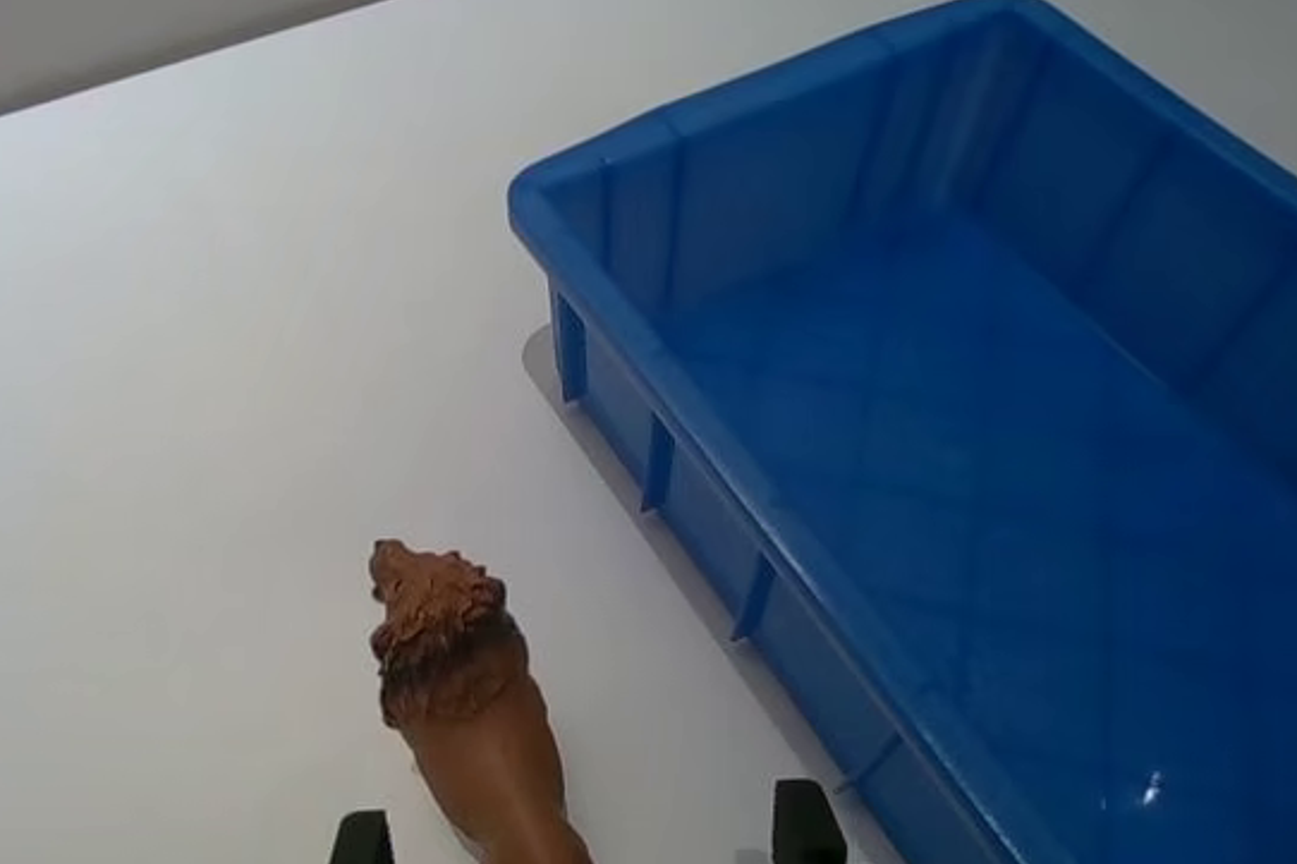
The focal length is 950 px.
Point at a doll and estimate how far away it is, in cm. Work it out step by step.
Pixel: (482, 767)
Opposite edges: (431, 794), (559, 754)
Size in the image = sqrt((559 - 431)**2 + (794 - 754)**2) = 134 px
Real size ~ 2.7 cm
Depth = focal length * real size / size in the image = 950 * 2.7 / 134 = 19.1 cm
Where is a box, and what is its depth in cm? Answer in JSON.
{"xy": [932, 479], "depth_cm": 27.0}
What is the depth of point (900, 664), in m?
0.169
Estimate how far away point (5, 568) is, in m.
0.264
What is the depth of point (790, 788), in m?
0.175
